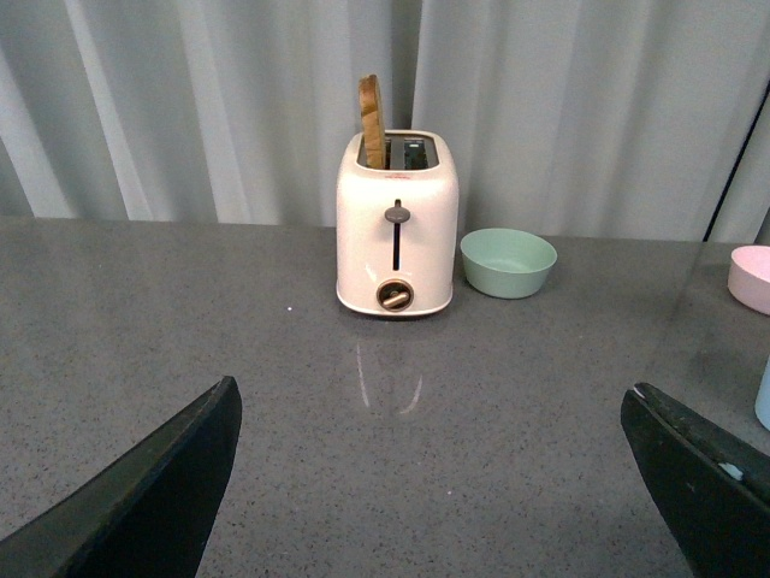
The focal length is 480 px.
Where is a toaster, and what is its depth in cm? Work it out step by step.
Pixel: (397, 211)
Edges: (337, 223), (456, 223)
Size in pixels = 456 - 337 = 119 px
Physical size ≈ 12.2 cm
Distance = focal length × physical size / size in pixels = 480 × 12.2 / 119 = 49.2 cm
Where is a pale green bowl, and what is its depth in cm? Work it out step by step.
Pixel: (509, 261)
Edges: (463, 263), (554, 263)
Size in pixels = 554 - 463 = 91 px
Physical size ≈ 11.5 cm
Distance = focal length × physical size / size in pixels = 480 × 11.5 / 91 = 60.7 cm
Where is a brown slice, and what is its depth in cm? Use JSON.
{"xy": [369, 101], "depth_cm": 49.1}
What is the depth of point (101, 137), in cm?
71.2
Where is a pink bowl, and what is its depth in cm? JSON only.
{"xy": [750, 270], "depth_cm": 62.3}
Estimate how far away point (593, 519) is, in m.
0.341
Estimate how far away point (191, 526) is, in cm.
8.1
